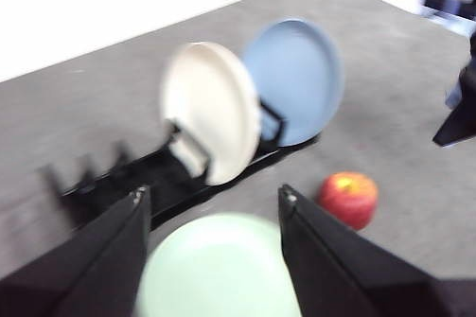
Moving the apple which way, right or left, would make it more off-centre in the picture?
right
Answer true or false: in the wrist camera view, the gripper is to the right of the apple.
false
